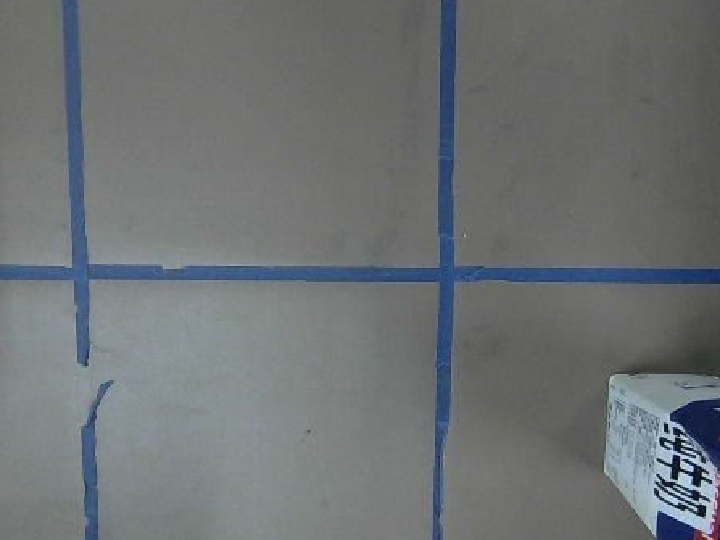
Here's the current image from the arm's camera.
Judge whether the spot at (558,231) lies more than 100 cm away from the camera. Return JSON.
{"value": false}

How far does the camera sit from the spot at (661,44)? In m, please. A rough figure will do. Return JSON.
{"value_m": 0.48}

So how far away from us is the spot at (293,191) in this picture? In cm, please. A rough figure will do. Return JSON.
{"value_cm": 50}

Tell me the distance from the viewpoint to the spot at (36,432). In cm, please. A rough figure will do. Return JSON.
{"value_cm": 53}

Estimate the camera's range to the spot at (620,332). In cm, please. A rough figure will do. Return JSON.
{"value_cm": 49}

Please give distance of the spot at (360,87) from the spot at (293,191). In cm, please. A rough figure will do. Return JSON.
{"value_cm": 8}

